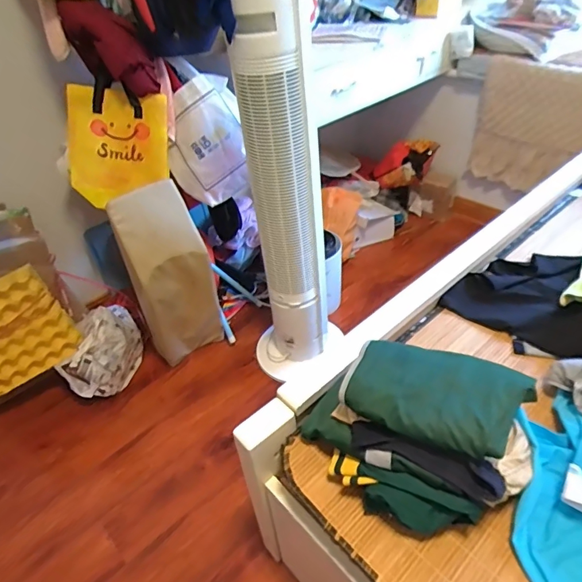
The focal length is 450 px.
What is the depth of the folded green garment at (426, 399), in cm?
64.9
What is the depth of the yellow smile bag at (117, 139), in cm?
114.8
